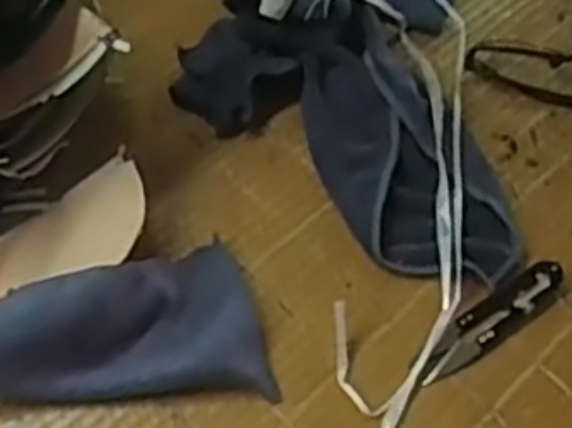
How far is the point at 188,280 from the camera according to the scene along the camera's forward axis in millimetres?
548

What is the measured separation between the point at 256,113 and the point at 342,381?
0.590 feet

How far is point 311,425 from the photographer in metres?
0.503

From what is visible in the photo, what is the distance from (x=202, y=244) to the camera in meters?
0.558

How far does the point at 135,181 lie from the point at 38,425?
0.136 m

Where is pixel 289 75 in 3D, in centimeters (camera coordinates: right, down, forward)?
(0.2, -8.5, 61.4)

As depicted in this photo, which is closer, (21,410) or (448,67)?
(21,410)

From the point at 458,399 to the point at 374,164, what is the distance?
0.147 m

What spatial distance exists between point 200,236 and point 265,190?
0.172ft

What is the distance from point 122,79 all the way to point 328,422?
0.829ft

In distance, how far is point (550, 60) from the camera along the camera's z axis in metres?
0.653

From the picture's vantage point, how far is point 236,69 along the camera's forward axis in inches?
24.08

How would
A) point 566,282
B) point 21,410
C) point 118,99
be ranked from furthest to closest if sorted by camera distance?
point 118,99, point 566,282, point 21,410

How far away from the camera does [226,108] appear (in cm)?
60.6

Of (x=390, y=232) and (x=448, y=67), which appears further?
(x=448, y=67)

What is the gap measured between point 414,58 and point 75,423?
31.9 cm

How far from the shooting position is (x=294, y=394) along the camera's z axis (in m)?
0.512

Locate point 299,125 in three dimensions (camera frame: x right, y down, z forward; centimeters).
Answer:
(0.8, -5.4, 61.0)

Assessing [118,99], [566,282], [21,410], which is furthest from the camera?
[118,99]

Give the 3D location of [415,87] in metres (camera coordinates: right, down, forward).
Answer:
(0.079, -0.077, 0.605)

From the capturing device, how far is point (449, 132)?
602 millimetres

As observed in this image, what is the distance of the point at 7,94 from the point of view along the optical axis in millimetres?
519

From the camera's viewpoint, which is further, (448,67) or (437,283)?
(448,67)
